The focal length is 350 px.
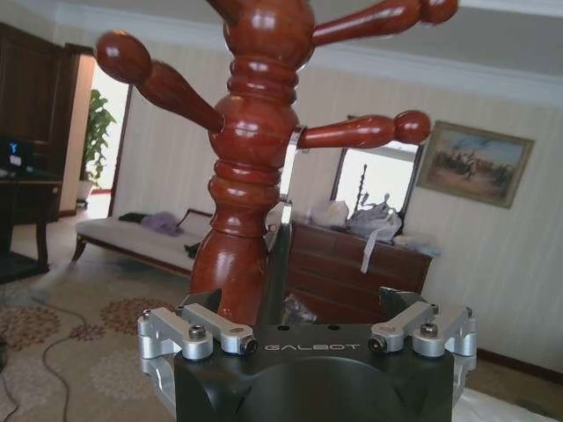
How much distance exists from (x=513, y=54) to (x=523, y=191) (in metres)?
1.129

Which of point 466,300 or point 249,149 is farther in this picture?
point 466,300

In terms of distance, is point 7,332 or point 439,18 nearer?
point 439,18

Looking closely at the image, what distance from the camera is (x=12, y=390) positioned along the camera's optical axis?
1.639 m

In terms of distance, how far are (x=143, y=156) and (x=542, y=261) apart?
13.198 feet

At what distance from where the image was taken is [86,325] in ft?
7.485

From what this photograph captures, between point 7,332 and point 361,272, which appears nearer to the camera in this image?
point 7,332

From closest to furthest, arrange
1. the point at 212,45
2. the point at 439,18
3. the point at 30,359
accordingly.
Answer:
the point at 439,18 → the point at 30,359 → the point at 212,45

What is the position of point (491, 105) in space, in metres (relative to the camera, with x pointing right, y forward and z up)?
(1.800, 2.987, 0.949)

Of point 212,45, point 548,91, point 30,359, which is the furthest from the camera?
point 212,45

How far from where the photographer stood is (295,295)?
3.029 metres

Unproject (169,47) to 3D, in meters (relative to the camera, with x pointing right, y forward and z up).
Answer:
(-1.208, 3.637, 1.778)

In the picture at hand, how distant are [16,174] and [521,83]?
4.056 metres

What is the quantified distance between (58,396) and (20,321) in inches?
30.77

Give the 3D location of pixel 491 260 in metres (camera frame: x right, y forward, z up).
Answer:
(1.863, 3.095, -0.408)

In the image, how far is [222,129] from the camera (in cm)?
31.0

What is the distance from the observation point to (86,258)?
334.0cm

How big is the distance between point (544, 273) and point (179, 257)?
10.390ft

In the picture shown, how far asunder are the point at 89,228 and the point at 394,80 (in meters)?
3.120

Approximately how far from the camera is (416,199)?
10.485ft

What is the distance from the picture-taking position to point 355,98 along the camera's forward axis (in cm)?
324.5

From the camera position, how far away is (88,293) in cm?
270.2

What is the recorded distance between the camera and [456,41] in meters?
2.613
